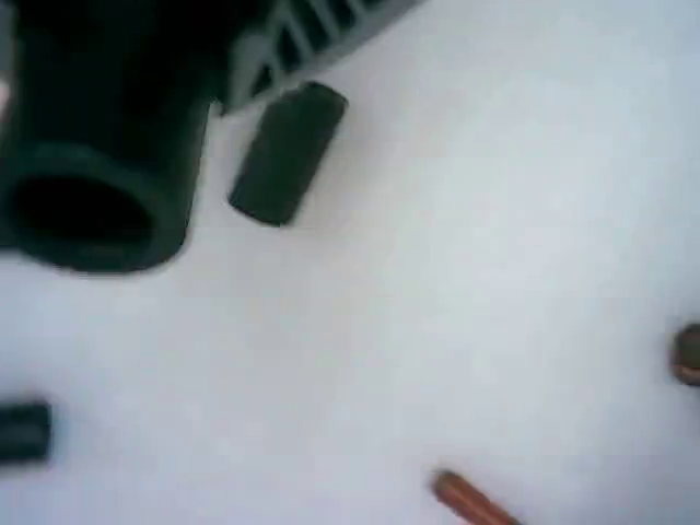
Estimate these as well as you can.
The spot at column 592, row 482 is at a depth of 9.4 in.
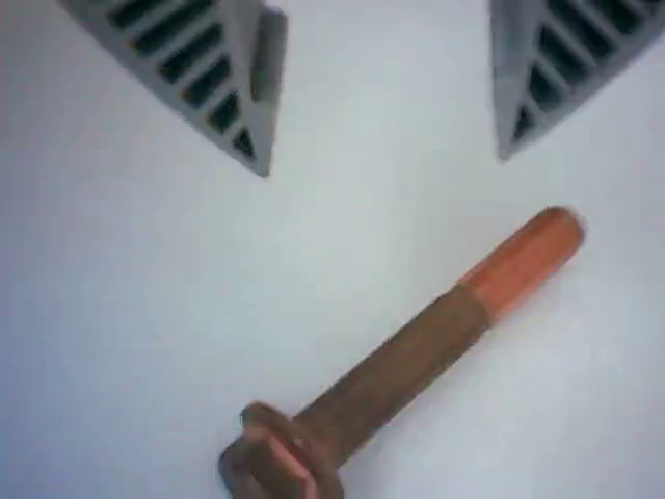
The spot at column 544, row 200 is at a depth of 6.9 in.
